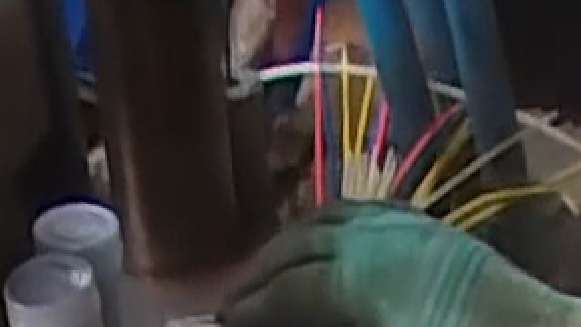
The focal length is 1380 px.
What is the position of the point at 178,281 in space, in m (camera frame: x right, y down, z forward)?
(-0.057, 0.060, 0.702)

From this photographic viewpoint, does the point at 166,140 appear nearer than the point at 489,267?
No

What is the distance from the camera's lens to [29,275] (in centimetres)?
53.2

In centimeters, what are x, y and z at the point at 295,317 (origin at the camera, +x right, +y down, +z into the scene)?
(0.2, 6.5, 58.0)

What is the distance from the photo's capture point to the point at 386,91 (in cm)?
89.2

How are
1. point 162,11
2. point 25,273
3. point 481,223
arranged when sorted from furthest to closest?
point 481,223
point 162,11
point 25,273

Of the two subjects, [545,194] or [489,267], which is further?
[545,194]

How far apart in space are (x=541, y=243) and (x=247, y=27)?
0.271 m

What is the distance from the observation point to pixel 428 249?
0.551 metres

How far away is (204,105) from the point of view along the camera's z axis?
0.725m

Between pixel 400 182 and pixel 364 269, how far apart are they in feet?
0.925

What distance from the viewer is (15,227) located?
0.544 metres

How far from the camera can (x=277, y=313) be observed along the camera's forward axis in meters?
0.581

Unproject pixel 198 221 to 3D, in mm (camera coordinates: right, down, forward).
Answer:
(-48, 30, 719)

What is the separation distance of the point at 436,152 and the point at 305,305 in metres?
0.272

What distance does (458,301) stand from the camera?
544 millimetres

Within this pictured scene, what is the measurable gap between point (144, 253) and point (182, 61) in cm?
10.3

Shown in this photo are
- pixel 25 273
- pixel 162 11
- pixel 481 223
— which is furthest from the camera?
pixel 481 223

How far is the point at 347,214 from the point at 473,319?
8.6cm

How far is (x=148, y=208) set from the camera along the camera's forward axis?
27.89 inches

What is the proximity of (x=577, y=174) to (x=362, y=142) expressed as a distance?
177 millimetres

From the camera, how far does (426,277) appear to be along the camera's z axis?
0.546 metres

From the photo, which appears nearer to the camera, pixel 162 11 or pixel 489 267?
pixel 489 267
